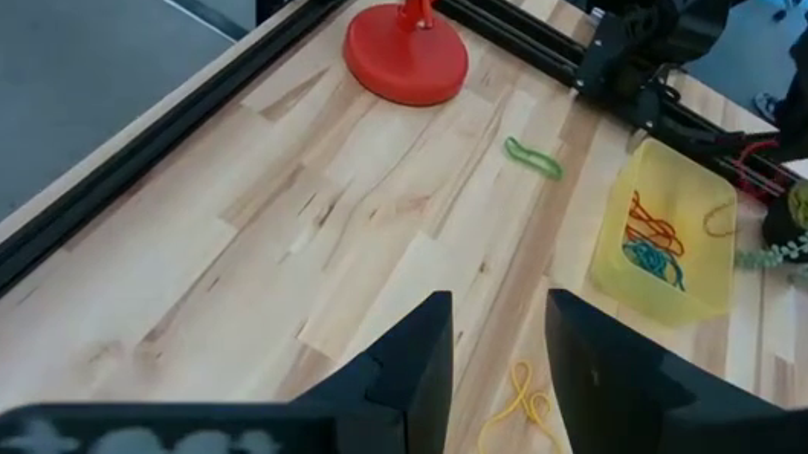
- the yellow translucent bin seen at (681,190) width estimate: 14.3 cm
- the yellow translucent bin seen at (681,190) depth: 62.8 cm
